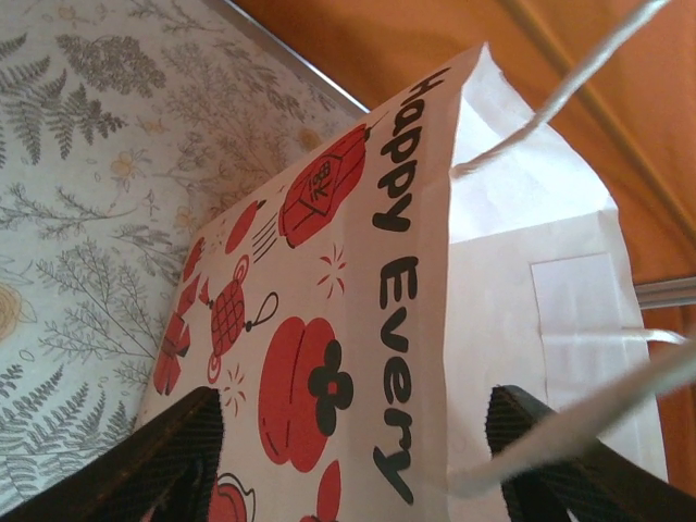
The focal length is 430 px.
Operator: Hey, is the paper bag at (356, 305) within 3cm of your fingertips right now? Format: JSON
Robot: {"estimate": false}
